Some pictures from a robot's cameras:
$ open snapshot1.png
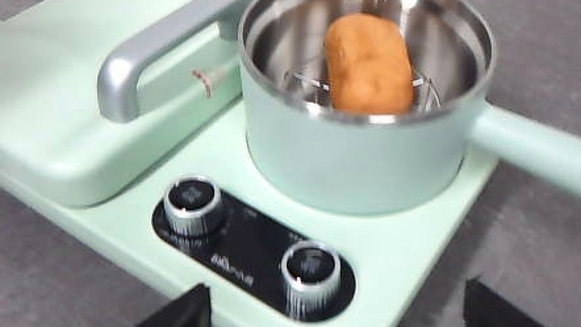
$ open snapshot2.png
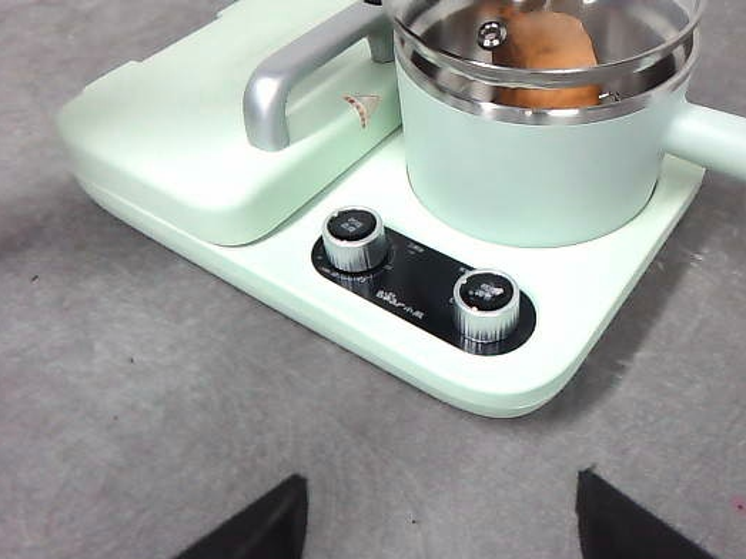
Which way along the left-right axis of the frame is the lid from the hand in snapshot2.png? Right
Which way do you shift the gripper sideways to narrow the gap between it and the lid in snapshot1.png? Left
